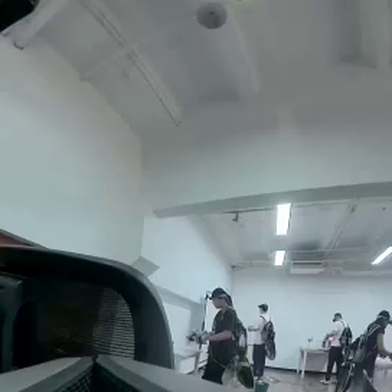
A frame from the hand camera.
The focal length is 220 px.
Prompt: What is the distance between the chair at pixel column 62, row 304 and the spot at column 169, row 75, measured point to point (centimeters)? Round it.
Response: 226 centimeters

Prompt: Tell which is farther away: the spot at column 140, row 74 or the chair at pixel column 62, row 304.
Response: The spot at column 140, row 74

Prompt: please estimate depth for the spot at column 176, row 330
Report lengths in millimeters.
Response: 2901 millimeters

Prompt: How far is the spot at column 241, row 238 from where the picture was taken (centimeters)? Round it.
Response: 448 centimeters

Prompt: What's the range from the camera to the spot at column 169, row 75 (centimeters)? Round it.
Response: 207 centimeters

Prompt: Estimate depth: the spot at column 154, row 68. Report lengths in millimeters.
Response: 1982 millimeters

